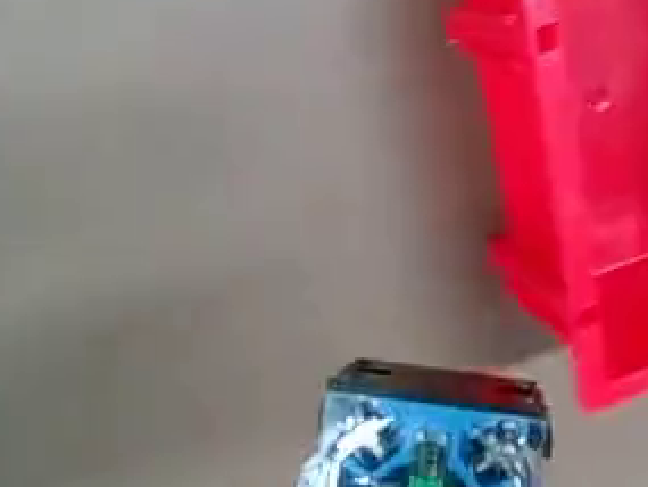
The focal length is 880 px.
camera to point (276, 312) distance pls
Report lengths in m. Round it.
The camera sees point (276, 312) at a depth of 0.33 meters.
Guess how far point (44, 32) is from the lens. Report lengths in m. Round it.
Relative to the camera, point (44, 32) sits at a depth of 0.29 meters.
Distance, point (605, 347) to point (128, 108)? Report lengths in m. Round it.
A straight line from point (605, 347) to point (128, 108) would be 0.18 meters long.
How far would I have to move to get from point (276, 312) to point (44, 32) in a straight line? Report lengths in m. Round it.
The distance from point (276, 312) to point (44, 32) is 0.12 meters.
